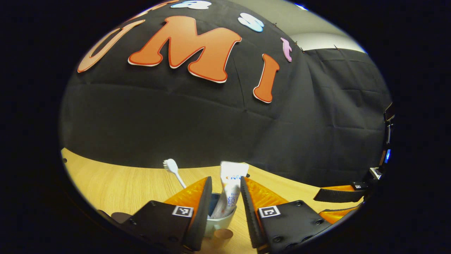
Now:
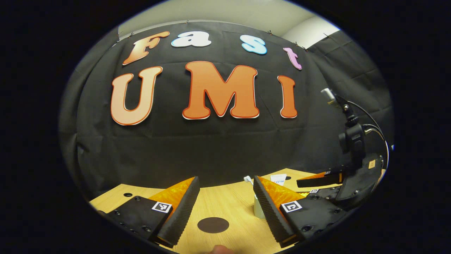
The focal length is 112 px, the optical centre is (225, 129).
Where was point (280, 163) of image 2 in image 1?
[238, 154]
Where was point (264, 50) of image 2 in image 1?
[259, 29]
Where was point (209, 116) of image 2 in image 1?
[158, 64]
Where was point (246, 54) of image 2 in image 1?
[238, 25]
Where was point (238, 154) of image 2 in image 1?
[182, 127]
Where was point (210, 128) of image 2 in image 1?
[155, 81]
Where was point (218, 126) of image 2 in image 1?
[167, 80]
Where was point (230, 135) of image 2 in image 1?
[177, 97]
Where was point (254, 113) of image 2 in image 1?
[219, 76]
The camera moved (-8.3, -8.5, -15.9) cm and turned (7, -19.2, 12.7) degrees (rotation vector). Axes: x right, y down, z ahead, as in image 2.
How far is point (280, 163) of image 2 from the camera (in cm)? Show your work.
Same point in image 1: (238, 154)
Lens distortion: too large to triangulate
Depth by eye ≈ 67.6 cm
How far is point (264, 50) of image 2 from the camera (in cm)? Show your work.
Same point in image 1: (259, 29)
Lens distortion: too large to triangulate
Depth by eye ≈ 59.4 cm
